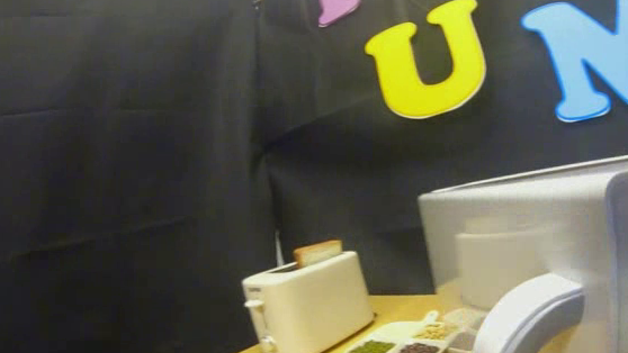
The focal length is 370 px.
Q1. Looking at this photo, what's the depth of the white toaster at (x=306, y=302)?
A1. around 53.0 centimeters

Q2. Looking at this photo, what's the depth of the surface at (x=540, y=124)?
A2. around 58.7 centimeters

Q3. Looking at this photo, what's the depth of the surface at (x=530, y=161)?
A3. around 60.1 centimeters

Q4. Looking at this photo, what's the depth of the surface at (x=388, y=115)?
A4. around 82.8 centimeters

Q5. Looking at this photo, what's the depth of the surface at (x=461, y=18)?
A5. around 70.2 centimeters

Q6. Looking at this photo, what's the depth of the surface at (x=127, y=292)?
A6. around 78.5 centimeters

Q7. I want to know how far the surface at (x=154, y=290) is from the camera.
A7. around 82.6 centimeters

